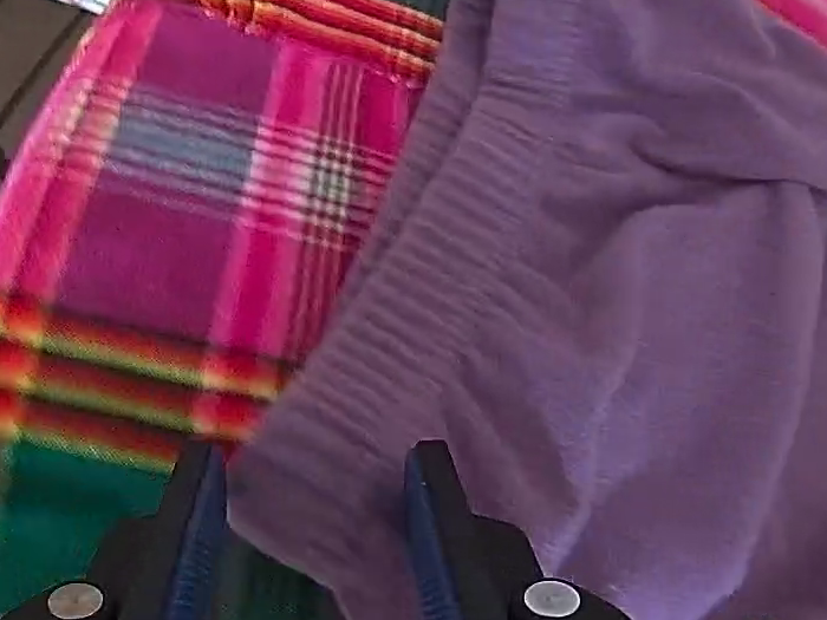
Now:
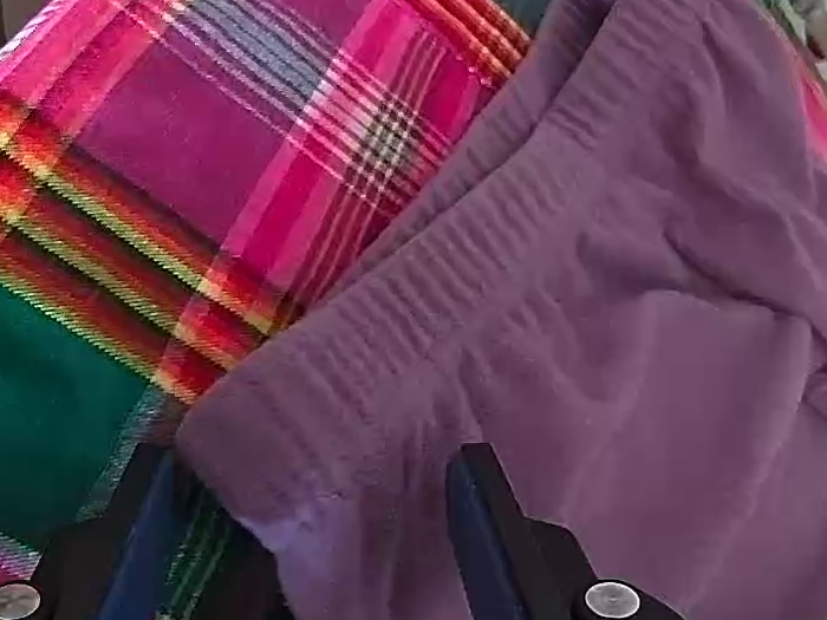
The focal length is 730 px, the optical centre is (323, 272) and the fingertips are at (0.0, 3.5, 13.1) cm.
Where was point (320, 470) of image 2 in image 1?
[343, 510]
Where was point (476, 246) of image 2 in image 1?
[440, 250]
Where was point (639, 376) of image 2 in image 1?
[640, 308]
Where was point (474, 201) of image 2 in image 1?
[425, 209]
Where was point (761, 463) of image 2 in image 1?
[800, 339]
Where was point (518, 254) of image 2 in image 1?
[484, 241]
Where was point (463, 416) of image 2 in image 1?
[473, 415]
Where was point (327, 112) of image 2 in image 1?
[268, 181]
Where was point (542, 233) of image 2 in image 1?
[503, 210]
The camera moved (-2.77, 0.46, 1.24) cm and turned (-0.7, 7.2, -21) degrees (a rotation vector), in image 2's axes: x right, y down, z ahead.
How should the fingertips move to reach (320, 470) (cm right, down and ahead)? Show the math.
In image 1: (343, 510)
Lens distortion: small
Without the rotation = (343, 510) rotated by (0.7, -7.2, 21) degrees = (167, 478)
Parallax in x = 167 - 320 = -153 px
Pixels from centre = 167 - 323 = -156 px
Depth = (focal length × move right - pixels from centre × move ahead) / parallax = (730 × (-2.77) - (-156) × 1.24) / (-153) = (-2022.1 - (-193.44)) / (-153) = -1828.66 / (-153) = 12.0 cm
Right of the camera = (x - centre x) × depth / focal length = (320 - 323) × 12.0 / 730 = 0.0 cm
Down from the camera = (y - centre y) × depth / focal length = (470 - 272) × 12.0 / 730 = 3.3 cm
Offset = (right, down, depth) - fingertips = (0.0, 3.3, 12.0) - (0.0, 3.5, 13.1) = (0.0, -0.2, -1.1) cm
Would closing now pinch that exact spot? yes
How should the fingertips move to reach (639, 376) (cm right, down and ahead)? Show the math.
In image 1: (640, 308)
Lens distortion: noticeable, but triangulation still works here
Without the rotation = (640, 308) rotated by (0.7, -7.2, 21) degrees = (507, 388)
Parallax in x = 507 - 639 = -132 px
Pixels from centre = 507 - 323 = 184 px
Depth = (focal length × move right - pixels from centre × move ahead) / parallax = (730 × (-2.77) - 184 × 1.24) / (-132) = (-2022.1 - 228.16) / (-132) = -2250.26 / (-132) = 17.0 cm
Right of the camera ≈ 8.0 cm
Down from the camera ≈ 2.6 cm
Offset = (right, down, depth) - fingertips = (8.0, 2.6, 17.0) - (0.0, 3.5, 13.1) = (8.0, -0.9, 3.9) cm
Would closing now pinch that exact spot? no
